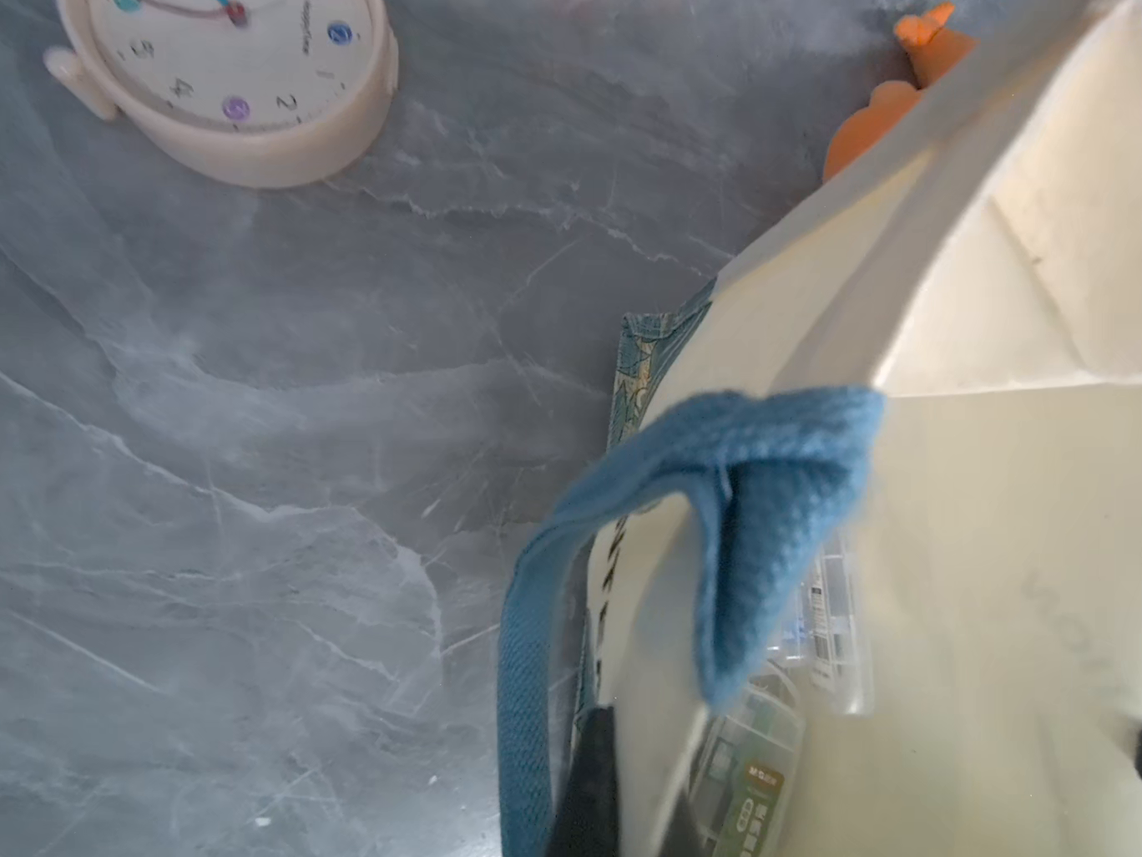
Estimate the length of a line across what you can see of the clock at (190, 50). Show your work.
Physical size ≈ 15.9 cm
Endpoints: (47, 50), (397, 50)
Size in the image = 397 − 47 = 350 px
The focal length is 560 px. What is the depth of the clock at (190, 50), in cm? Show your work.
Depth = focal length × physical size / size in the image = 560 × 15.9 / 350 = 25.4 cm
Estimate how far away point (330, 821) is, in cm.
24.8
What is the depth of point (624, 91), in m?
0.335
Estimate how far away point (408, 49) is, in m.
0.301
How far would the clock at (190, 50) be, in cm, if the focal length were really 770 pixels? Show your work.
Depth = focal length × physical size / size in the image = 770 × 15.9 / 350 = 35.0 cm
